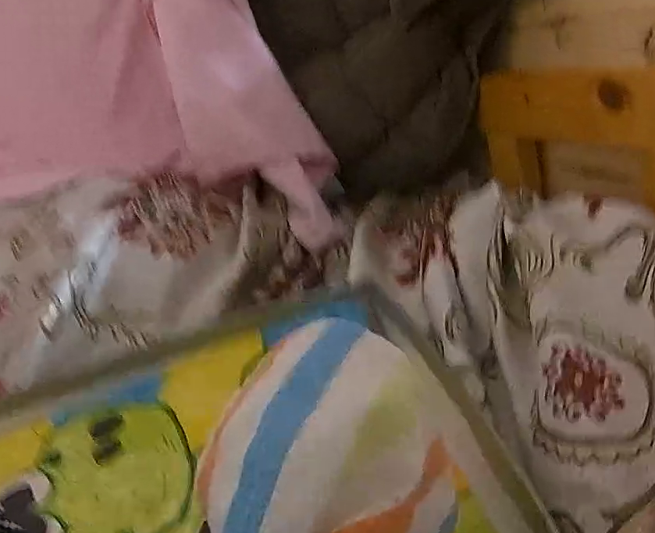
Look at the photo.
- what is distance of the point at (0, 144) to the camera
Don't use digits.
- seven hundred thirty-five millimetres
- How long would a straight line from the point at (460, 247) to the point at (440, 397) be? Don't use digits.
- one hundred twenty-five millimetres
- How much greater is the camera distance to the point at (69, 363) than to the point at (440, 397)? Don't use digits.
- one hundred nineteen millimetres
- I want to know how far the point at (210, 353) is from the point at (58, 62). Don't use digits.
- six hundred twenty-five millimetres
- How far into the scene is the point at (210, 353), counting from the camera? Don't use digits.
- three hundred sixty-nine millimetres
- In this photo, does the point at (1, 309) lie less than 200 millimetres from the point the shot was taken from? Reply YES or NO.
- NO
